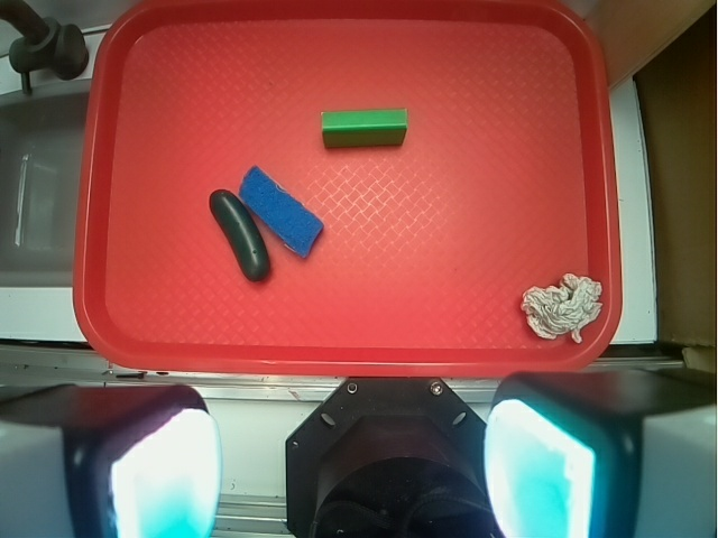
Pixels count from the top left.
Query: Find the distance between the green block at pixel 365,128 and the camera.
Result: 26.6 cm.
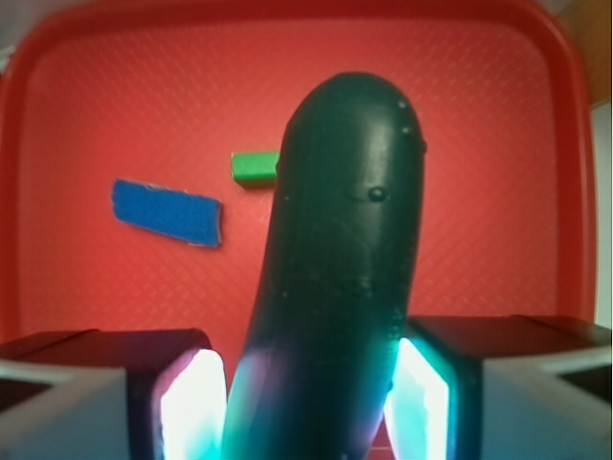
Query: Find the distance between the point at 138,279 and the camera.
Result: 21.6 cm.
